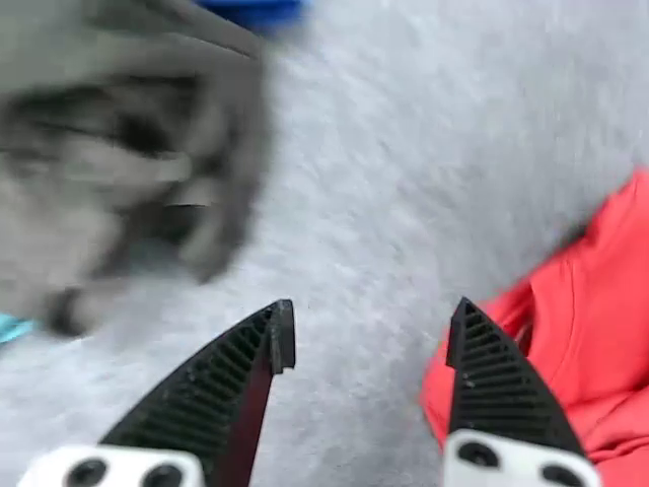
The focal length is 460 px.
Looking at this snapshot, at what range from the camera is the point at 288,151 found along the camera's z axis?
0.21 metres

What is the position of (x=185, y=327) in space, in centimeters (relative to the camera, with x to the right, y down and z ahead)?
(-6.0, 4.2, 21.9)

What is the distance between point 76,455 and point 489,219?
20.7 centimetres

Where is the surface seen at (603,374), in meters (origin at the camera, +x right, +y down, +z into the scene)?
(0.158, 0.074, 0.251)

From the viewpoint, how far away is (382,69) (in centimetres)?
21.7

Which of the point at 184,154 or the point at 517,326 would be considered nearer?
the point at 184,154

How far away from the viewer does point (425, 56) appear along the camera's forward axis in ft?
0.72

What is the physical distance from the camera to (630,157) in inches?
9.08

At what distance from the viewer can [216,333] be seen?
22.2cm

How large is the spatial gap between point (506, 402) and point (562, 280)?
173 mm

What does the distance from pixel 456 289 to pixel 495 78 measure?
104mm

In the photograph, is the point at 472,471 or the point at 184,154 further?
the point at 184,154

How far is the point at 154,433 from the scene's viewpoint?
8.2 centimetres

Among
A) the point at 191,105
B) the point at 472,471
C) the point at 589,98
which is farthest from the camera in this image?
the point at 589,98

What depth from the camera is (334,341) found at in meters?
0.23

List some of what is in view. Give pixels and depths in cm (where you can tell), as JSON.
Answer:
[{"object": "grey shirt", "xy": [122, 152]}, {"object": "red shirt", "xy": [587, 304], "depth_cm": 23.9}]

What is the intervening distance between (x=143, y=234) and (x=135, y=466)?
0.15m

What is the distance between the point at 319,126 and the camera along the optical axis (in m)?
0.21
